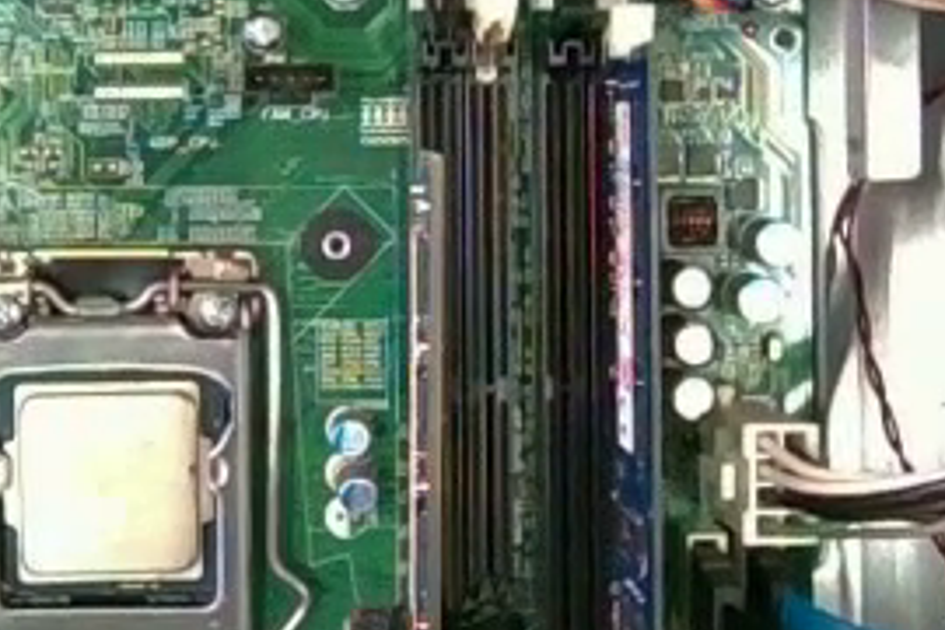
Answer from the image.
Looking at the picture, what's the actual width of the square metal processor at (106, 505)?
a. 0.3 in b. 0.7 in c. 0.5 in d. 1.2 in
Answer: d.
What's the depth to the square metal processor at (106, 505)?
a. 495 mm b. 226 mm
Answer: b.
